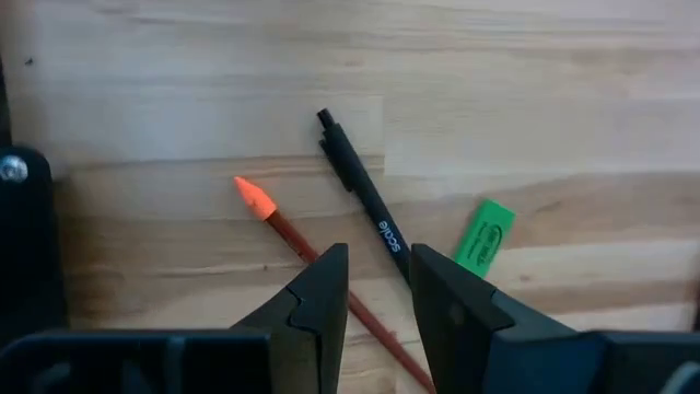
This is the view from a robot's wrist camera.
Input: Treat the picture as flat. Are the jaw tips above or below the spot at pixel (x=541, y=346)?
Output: above
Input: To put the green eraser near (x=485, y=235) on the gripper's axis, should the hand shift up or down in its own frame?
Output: down
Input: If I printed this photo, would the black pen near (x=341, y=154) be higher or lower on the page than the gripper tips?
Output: higher
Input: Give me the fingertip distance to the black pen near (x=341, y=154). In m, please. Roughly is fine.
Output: 0.08 metres
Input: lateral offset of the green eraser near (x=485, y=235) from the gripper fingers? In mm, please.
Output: 64 millimetres right
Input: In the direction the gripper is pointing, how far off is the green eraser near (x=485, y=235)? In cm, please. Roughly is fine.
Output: 8 centimetres
